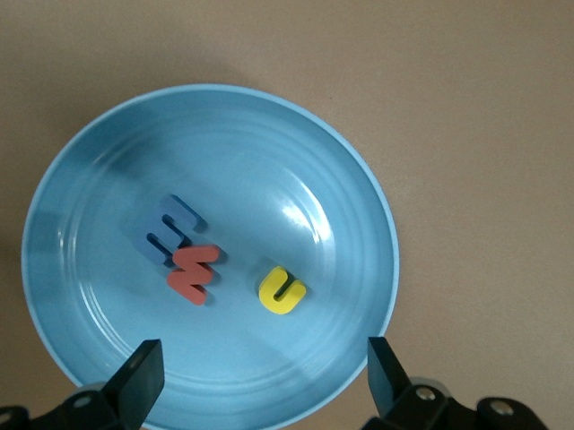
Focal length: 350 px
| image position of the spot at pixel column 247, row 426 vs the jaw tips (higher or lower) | lower |
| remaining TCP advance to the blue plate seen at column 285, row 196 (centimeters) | 4.2 |
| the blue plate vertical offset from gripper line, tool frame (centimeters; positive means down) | -6.7 |
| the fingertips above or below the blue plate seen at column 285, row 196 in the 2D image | below |
